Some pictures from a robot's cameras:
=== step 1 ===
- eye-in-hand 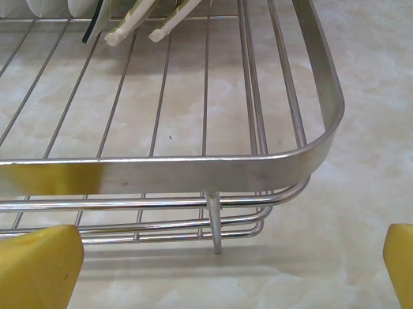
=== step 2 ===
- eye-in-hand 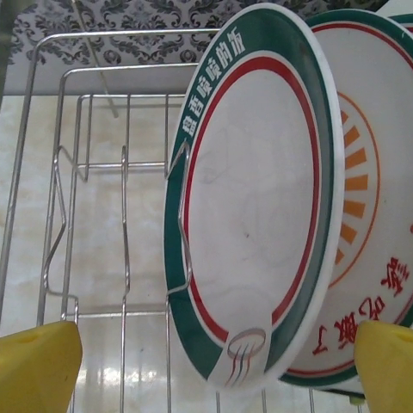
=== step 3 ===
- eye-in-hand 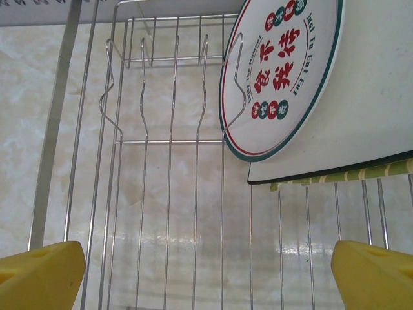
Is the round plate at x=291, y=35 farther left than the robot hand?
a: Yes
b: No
b
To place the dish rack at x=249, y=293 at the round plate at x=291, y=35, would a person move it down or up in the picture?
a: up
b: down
a
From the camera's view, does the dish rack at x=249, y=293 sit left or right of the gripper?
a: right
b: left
a
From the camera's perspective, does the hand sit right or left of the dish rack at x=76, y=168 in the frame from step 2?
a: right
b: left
a
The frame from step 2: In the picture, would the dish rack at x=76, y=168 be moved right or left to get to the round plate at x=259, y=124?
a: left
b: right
b
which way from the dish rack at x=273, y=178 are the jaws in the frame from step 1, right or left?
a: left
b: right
a
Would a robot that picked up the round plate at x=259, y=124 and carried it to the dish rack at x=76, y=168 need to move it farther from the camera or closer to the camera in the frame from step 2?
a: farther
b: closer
a
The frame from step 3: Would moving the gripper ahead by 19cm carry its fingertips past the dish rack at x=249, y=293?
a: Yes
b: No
a
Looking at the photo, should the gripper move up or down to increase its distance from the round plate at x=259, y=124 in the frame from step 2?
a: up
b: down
b
